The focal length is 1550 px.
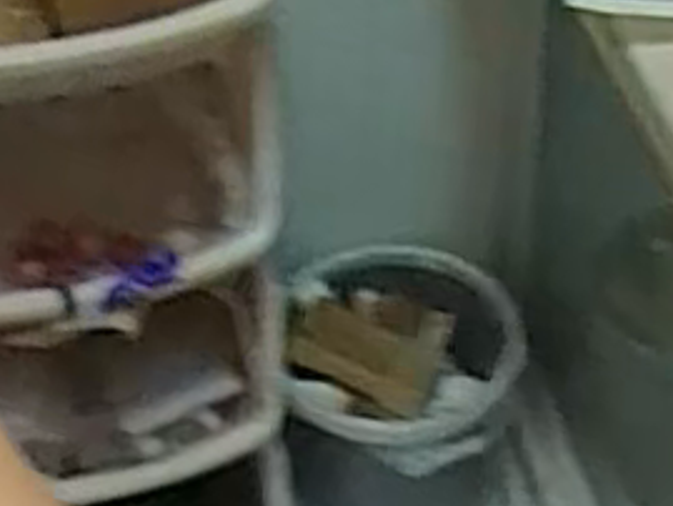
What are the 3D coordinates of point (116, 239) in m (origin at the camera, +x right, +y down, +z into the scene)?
(-0.177, -0.011, 1.263)

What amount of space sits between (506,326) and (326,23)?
1.140ft

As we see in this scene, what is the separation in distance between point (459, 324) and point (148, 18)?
2.079ft

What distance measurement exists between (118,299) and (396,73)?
543mm

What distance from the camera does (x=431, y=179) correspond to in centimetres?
170.5

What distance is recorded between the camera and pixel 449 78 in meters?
1.54

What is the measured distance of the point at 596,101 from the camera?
1.53 metres

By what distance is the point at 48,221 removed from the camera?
1257mm

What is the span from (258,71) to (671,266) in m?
0.66

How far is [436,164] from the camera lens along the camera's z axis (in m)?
1.68

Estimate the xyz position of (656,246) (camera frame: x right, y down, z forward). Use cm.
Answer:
(33.6, -0.7, 161.0)

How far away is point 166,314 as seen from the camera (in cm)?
126.8

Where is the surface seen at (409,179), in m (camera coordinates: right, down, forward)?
(0.081, -0.082, 1.711)

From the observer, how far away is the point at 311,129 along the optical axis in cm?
170.8

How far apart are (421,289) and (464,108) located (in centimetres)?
19.0

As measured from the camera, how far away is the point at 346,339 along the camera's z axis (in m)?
1.53

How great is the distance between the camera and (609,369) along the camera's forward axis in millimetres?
1529
